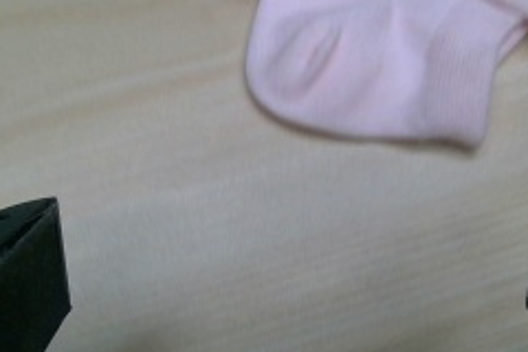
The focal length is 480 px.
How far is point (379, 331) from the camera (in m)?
0.12
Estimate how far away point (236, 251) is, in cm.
12.8
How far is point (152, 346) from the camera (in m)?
0.12
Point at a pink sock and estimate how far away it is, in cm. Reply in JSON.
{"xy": [381, 42], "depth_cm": 15.3}
